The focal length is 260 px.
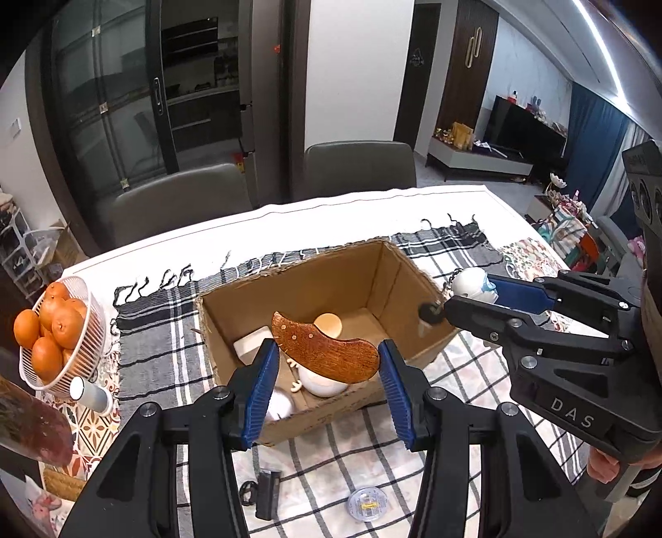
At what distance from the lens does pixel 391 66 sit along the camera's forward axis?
3.351 feet

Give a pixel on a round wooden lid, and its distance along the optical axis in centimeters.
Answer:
[329,324], 33.8 centimeters

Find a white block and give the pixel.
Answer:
(250, 350)

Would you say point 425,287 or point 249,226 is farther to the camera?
point 249,226

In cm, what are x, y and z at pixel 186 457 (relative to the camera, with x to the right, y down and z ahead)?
(-18.9, 23.6, 23.9)

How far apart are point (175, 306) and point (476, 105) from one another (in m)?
3.34

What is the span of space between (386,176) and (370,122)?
85.7 centimetres

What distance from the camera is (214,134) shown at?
8.260 ft

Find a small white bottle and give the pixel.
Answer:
(89,395)

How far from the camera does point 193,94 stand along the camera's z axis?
6.557 feet

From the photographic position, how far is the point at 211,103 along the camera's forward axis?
2218mm

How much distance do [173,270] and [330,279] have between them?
1.113ft

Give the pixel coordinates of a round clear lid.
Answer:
[366,503]

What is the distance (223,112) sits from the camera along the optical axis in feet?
7.74

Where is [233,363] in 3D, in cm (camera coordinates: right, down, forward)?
(-11.7, 10.2, 28.9)

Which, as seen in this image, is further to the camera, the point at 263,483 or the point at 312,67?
the point at 312,67

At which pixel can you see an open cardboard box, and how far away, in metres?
(397, 273), 0.310 metres

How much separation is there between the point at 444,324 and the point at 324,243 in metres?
0.32

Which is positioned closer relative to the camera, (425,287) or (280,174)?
(425,287)

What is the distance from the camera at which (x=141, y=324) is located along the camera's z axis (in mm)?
361

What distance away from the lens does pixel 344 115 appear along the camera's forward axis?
1.21 meters

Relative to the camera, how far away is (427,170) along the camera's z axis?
97.19 inches
